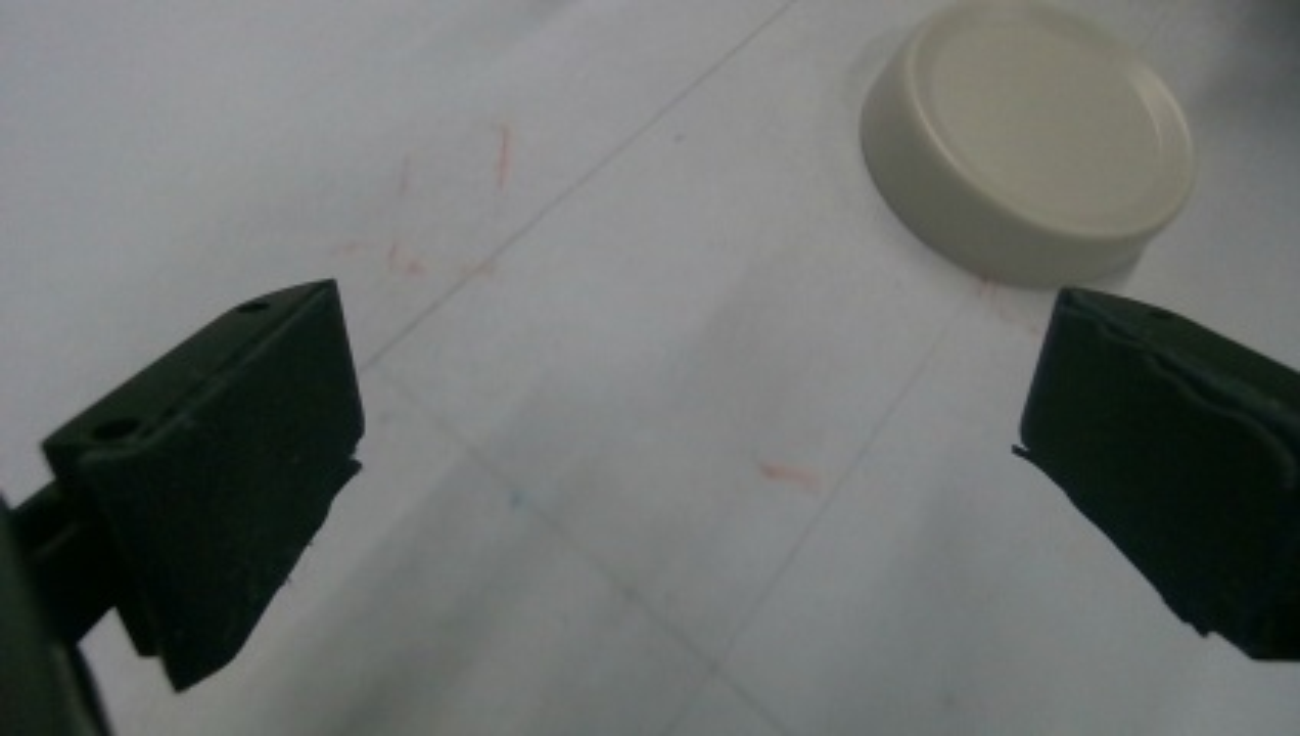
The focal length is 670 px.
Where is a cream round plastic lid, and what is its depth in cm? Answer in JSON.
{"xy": [1025, 139], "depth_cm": 16.4}
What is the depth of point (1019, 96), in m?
0.170
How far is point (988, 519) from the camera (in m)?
0.145
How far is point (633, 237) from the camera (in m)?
0.160
